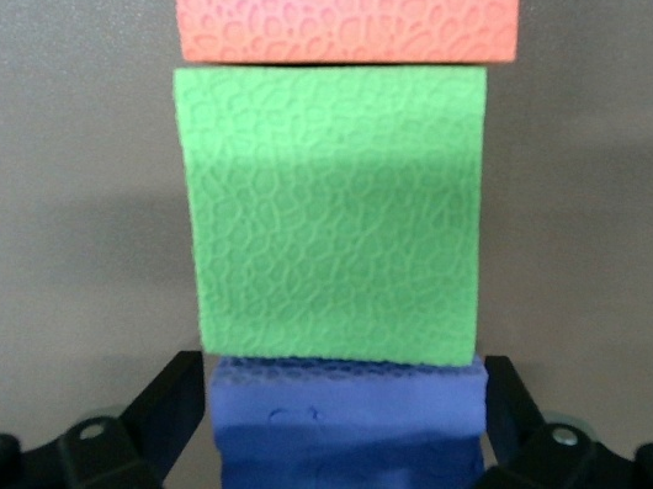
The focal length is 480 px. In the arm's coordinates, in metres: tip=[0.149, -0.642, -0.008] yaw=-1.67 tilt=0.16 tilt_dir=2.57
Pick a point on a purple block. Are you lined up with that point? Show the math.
Purple block: pixel (345, 421)
Spot straight below the gripper: (345, 375)
Error right in the picture ~ 0.008 m
Error up in the picture ~ 0.025 m (measured in the arm's xy plane; from this camera angle, the point appears below the landing spot)
Picture right, in the arm's axes = (cos(yaw), sin(yaw)) = (cos(-1.67), sin(-1.67)) = (-0.099, -0.995)
Picture up, in the arm's axes = (-sin(yaw), cos(yaw)) = (0.995, -0.099)
Move = error right * picture right + error up * picture up = 0.008 * (-0.099, -0.995) + 0.025 * (0.995, -0.099) = (0.024, -0.010) m
New position = tip + move = (0.149, -0.642) + (0.024, -0.010) = (0.173, -0.652) m
Length of the move = sqrt(0.024**2 + (-0.010)**2) = 0.026 m
Lined up (within 0.02 m)? 0.026 >= 0.02, so no
